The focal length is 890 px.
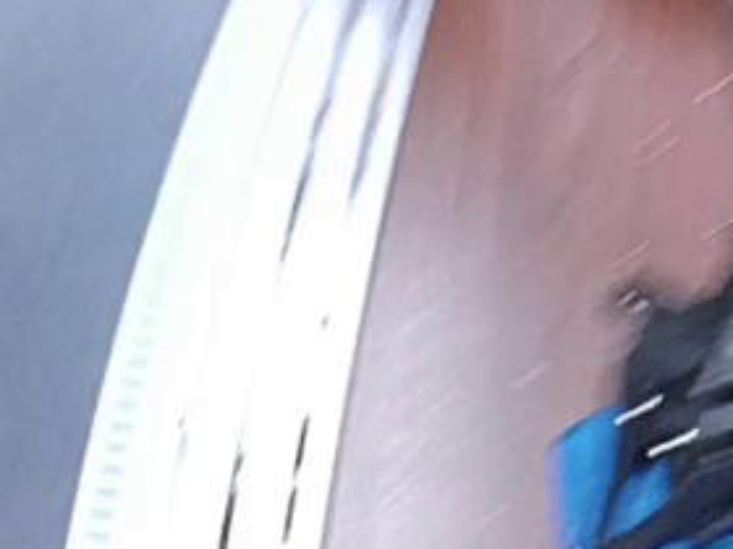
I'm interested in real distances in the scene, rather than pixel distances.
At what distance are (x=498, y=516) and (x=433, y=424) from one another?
51 millimetres

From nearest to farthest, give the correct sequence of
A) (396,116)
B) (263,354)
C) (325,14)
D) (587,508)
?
1. (587,508)
2. (263,354)
3. (396,116)
4. (325,14)

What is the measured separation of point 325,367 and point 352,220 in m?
0.079

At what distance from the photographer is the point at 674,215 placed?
40.3 cm

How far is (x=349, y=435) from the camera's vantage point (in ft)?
1.289

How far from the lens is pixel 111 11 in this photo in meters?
0.580

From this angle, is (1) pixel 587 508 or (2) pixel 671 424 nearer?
(2) pixel 671 424

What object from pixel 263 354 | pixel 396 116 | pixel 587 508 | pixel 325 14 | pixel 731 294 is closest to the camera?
pixel 731 294

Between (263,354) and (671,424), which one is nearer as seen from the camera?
(671,424)

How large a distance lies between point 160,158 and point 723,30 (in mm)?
322

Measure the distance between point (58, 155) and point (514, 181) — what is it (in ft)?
0.915

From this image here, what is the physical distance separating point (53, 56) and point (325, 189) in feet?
0.813

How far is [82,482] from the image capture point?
1.358ft

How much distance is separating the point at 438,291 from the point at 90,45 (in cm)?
31.3

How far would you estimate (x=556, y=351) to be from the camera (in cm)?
38.5

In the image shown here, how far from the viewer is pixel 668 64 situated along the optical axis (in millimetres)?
446

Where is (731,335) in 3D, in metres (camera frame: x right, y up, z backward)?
(0.114, -0.019, -0.262)

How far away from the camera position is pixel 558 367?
382 millimetres

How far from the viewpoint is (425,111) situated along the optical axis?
1.540 feet

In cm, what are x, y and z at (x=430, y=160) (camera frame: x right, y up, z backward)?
(3.2, 5.8, -45.3)

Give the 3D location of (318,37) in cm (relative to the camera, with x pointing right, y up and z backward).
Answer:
(-3.2, 13.9, -51.5)

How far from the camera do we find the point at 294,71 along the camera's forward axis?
0.506m

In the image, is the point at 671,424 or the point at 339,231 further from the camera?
the point at 339,231
